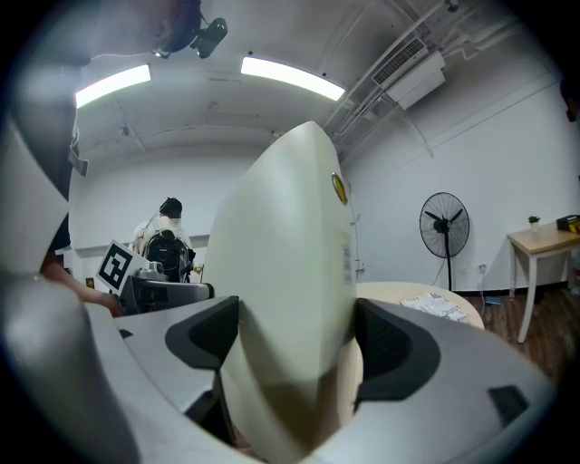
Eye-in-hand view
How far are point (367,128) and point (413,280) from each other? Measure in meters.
2.79 meters

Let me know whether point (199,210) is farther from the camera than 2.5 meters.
No

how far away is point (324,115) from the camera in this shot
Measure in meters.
1.91 meters

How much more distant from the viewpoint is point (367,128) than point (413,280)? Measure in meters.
0.34 meters

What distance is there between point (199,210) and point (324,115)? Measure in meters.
2.56 meters

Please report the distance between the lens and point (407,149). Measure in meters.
1.55 meters

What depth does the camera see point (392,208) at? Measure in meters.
1.96 meters

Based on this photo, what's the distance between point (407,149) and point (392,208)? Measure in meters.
0.98 meters

